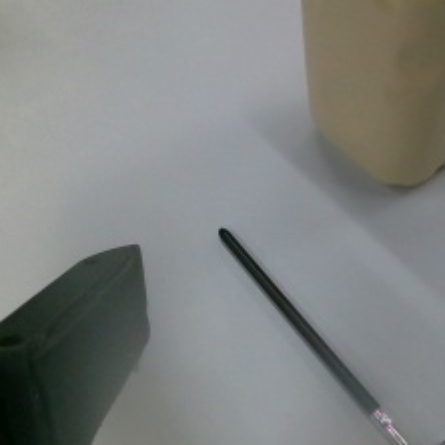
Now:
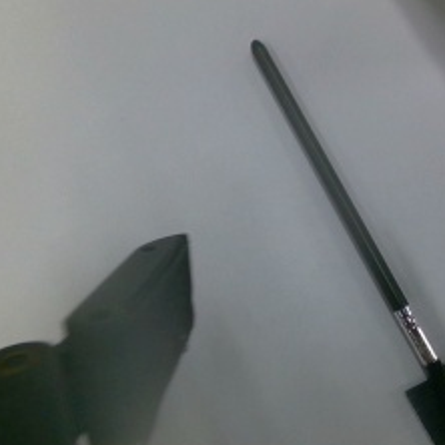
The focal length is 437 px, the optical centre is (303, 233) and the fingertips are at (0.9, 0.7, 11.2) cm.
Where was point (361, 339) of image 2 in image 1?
out of view
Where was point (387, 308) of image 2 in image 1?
[362, 413]
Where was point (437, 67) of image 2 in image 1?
[358, 224]
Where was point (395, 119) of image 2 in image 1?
[336, 264]
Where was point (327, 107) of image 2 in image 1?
[283, 265]
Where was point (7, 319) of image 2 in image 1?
out of view
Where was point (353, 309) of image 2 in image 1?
[334, 421]
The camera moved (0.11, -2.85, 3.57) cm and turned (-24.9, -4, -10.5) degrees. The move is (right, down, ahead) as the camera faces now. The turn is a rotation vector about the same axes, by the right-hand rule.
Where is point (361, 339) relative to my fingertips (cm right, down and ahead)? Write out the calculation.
In image 1: out of view, so can't triangulate
Depth ≈ 15.1 cm
Right of the camera = (x - centre x) * depth / focal length = (361 - 303) * 15.1 / 437 = 2.0 cm
Down from the camera = (y - centre y) * depth / focal length = (339 - 233) * 15.1 / 437 = 3.7 cm
Offset = (right, down, depth) - fingertips = (2.0, 3.7, 15.1) - (0.9, 0.7, 11.2) = (1.1, 3.0, 3.9) cm
Would the fingertips close on that exact spot? no
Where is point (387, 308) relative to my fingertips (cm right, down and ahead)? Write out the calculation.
In image 1: (362, 413)
Lens distortion: small
Without the rotation = (362, 413) rotated by (24.9, 4, 10.5) degrees = (373, 225)
Disparity in y = 225 - 308 = -83 px
Pixels from centre = 225 - 233 = -8 px
Depth = (focal length * move down - pixels from centre * move ahead) / disparity = (437 * (-2.85) - (-8) * 3.57) / (-83) = (-1245.45 - (-28.56)) / (-83) = -1216.89 / (-83) = 14.7 cm
Right of the camera = (x - centre x) * depth / focal length = (387 - 303) * 14.7 / 437 = 2.8 cm
Down from the camera = (y - centre y) * depth / focal length = (308 - 233) * 14.7 / 437 = 2.5 cm
Offset = (right, down, depth) - fingertips = (2.8, 2.5, 14.7) - (0.9, 0.7, 11.2) = (1.9, 1.8, 3.5) cm
Would the fingertips close on that exact spot? no
